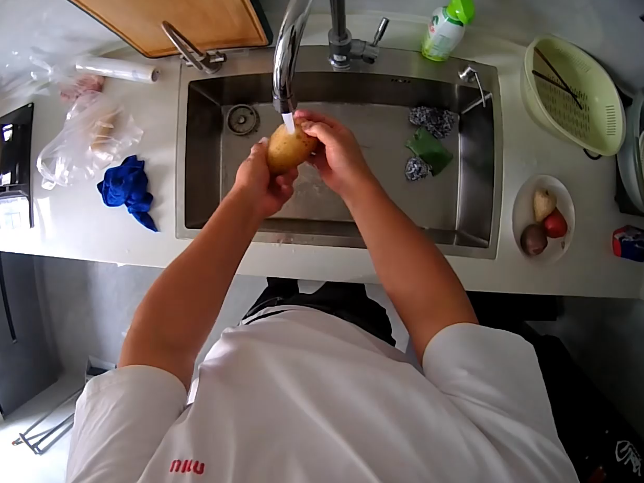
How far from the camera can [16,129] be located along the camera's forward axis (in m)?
0.626

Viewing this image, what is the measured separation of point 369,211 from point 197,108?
2.141 ft

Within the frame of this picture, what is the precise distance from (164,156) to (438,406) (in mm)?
716

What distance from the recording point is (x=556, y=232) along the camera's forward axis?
0.581m

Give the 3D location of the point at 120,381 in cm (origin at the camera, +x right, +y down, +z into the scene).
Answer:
(-19.5, 13.9, 24.9)

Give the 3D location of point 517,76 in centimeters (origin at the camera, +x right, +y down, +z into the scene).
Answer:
(47.4, -38.5, 58.0)

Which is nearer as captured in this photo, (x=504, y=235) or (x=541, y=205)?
(x=541, y=205)

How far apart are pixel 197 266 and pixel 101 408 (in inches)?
8.33

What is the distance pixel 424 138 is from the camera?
81.4 cm

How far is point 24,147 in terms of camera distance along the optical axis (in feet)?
2.198

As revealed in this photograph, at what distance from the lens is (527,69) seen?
0.483 m

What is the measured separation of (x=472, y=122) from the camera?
76.8cm

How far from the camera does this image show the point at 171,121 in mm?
649

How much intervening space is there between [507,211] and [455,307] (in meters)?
0.414

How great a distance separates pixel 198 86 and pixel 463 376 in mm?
831

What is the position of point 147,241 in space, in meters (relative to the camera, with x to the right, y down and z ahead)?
(-0.422, -0.004, 0.701)

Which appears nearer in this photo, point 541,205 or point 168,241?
point 541,205

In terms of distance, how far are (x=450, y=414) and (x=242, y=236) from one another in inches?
13.83

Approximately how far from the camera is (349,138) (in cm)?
47.9

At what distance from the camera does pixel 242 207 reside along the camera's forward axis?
1.462 ft
